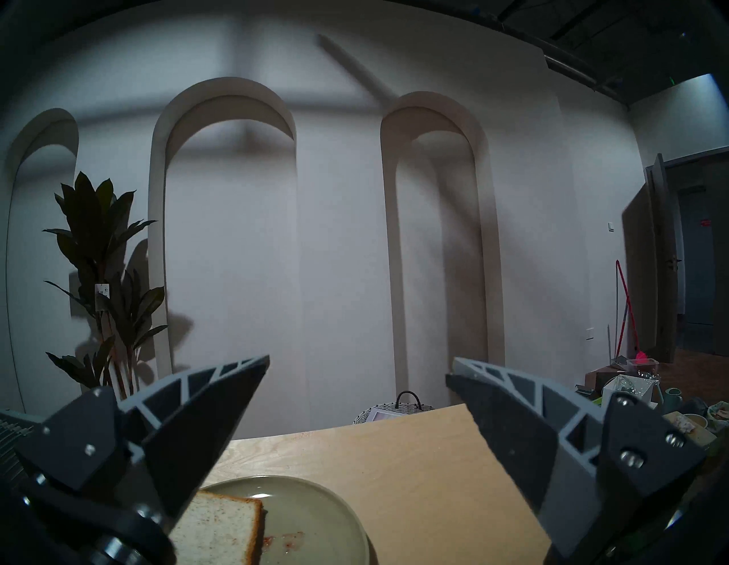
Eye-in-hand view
What's the camera's distance to the surface at (x=494, y=534)? Report lengths in m. Reply in plain English.
Answer: 0.20 m, roughly.
How much more remote from the camera is the surface at (x=308, y=145) than the bread near (x=221, y=529)? Report lengths in m. Reply in plain English.
Answer: Depth difference is 1.32 m.
Give me the depth of the surface at (x=558, y=274). Report lengths in m. Reply in plain English.
Answer: It's 1.93 m away.
I'm trying to figure out if the surface at (x=606, y=376) or the surface at (x=164, y=252) is closer to the camera. Which? Reply in plain English.
Answer: The surface at (x=164, y=252) is closest.
